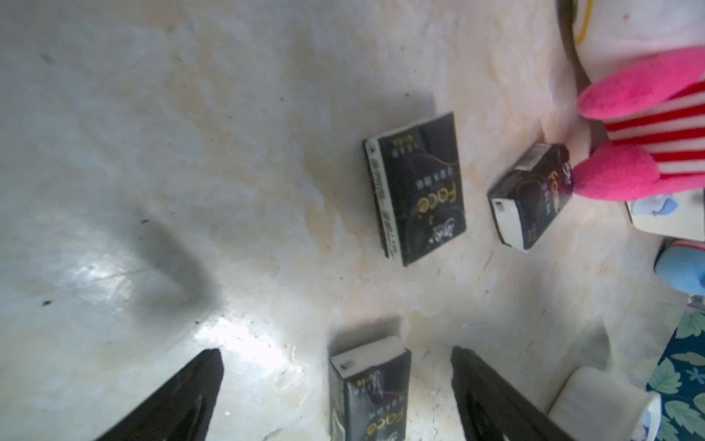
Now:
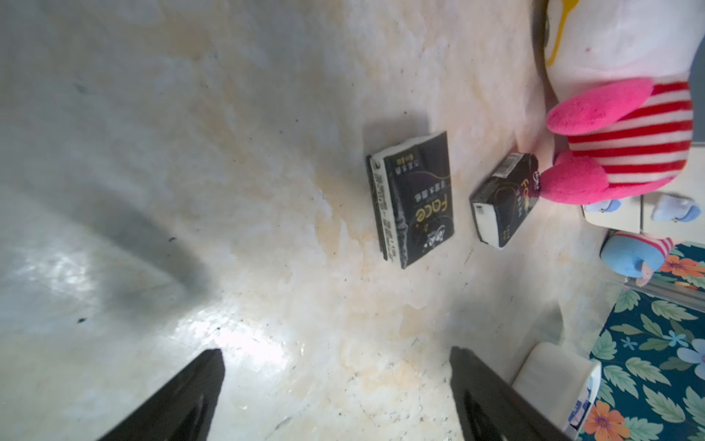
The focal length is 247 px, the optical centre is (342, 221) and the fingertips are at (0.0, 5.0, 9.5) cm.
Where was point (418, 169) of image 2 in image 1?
[419, 152]
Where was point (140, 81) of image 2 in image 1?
[110, 52]
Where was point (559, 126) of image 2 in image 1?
[593, 110]
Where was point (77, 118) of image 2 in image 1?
[44, 89]
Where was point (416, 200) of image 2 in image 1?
[418, 187]
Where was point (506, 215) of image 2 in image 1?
[531, 211]
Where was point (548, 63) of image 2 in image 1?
[578, 41]
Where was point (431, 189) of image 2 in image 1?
[436, 176]
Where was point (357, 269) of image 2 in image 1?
[355, 267]
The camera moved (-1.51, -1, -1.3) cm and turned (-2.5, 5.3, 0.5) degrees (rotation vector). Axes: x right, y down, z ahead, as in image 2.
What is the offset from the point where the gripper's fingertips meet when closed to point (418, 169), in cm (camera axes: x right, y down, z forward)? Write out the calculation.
Same point in image 1: (419, 152)
Lens distortion: small
Corrected for the turn = (419, 152) rotated by (2.5, -5.3, -0.5) degrees = (395, 141)
Shift in y = 141 - 169 = -28 px
Pixels from centre = 141 - 221 = -80 px
Depth = (focal length * move down - pixels from centre * move ahead) / shift = (247 * (-1) - (-80) * (-1.3)) / (-28) = (-247 - 104) / (-28) = -351 / (-28) = 12.5 cm
Right of the camera = (x - centre x) * depth / focal length = (418 - 342) * 12.5 / 247 = 3.8 cm
Down from the camera = (y - centre y) * depth / focal length = (169 - 221) * 12.5 / 247 = -2.6 cm
From the fingertips = (right, down, depth) - fingertips = (3.8, -2.6, 12.5) - (0.0, 5.0, 9.5) = (3.8, -7.6, 3.0) cm
Between the fingers? no
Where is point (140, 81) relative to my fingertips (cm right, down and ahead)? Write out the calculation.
Same point in image 1: (110, 52)
Lens distortion: small
Corrected for the turn = (110, 52) rotated by (2.5, -5.3, -0.5) degrees = (52, 19)
Shift in x = 52 - 140 = -88 px
Pixels from centre = 52 - 342 = -290 px
Depth = (focal length * move right - pixels from centre * move ahead) / shift = (247 * (-1.51) - (-290) * (-1.3)) / (-88) = (-372.97 - 377) / (-88) = -749.97 / (-88) = 8.5 cm
Right of the camera ≈ -7.0 cm
Down from the camera ≈ -4.6 cm
From the fingertips = (right, down, depth) - fingertips = (-7.0, -4.6, 8.5) - (0.0, 5.0, 9.5) = (-7.0, -9.6, -1.0) cm
Between the fingers? no
